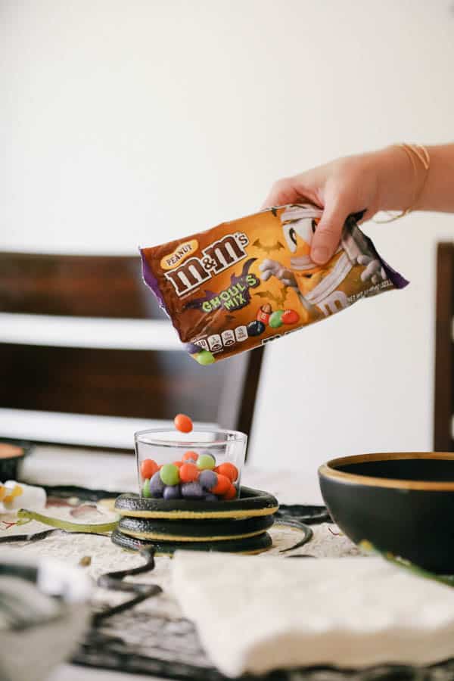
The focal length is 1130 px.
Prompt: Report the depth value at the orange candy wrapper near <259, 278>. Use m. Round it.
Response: 0.82

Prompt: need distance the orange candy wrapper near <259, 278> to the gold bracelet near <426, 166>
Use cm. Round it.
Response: 26

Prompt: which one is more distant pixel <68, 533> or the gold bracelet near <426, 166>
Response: gold bracelet near <426, 166>

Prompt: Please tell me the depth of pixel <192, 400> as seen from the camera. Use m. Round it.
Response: 1.29

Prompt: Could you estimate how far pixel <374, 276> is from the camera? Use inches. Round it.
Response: 33

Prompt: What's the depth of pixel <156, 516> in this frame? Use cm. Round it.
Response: 70

